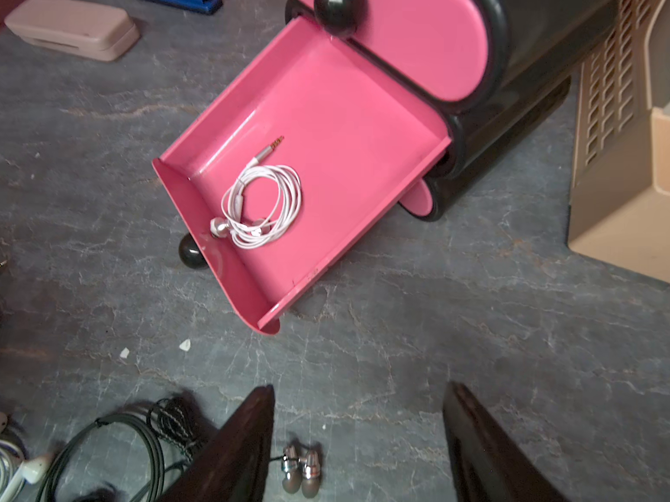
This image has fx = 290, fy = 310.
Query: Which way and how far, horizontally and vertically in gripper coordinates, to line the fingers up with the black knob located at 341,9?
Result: Shift 0.009 m left and 0.121 m up.
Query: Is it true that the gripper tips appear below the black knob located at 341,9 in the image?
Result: Yes.
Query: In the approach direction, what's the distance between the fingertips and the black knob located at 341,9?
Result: 0.132 m in the pointing direction.
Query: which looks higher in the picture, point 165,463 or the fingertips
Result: The fingertips are higher in the picture.
